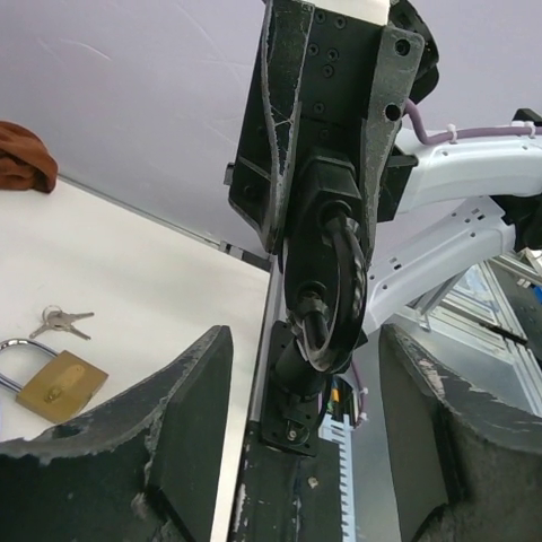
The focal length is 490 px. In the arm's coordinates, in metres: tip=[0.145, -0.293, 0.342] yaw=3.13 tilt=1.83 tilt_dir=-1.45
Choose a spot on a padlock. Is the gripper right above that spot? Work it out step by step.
Padlock: at (57, 394)
Going straight down, the gripper lands at: (306, 334)
Offset right in the image ≈ -0.103 m
Offset up in the image ≈ 0.191 m (measured parallel to the ground, though from here the point appears below the landing spot)
Image right, in the arm's axes = (cos(yaw), sin(yaw)) = (cos(3.13), sin(3.13)) = (-1.000, 0.012)
Image up, in the arm's axes = (-sin(yaw), cos(yaw)) = (-0.012, -1.000)
Move = offset right · image right + offset up · image up = -0.103 · (-1.000, 0.012) + 0.191 · (-0.012, -1.000) = (0.101, -0.192) m
Target = tip + move = (0.145, -0.293) + (0.101, -0.192) = (0.246, -0.485) m
Length of the move = √(0.101² + (-0.192)²) = 0.217 m
Lined up (within 0.02 m)? 0.217 ≥ 0.02, so no
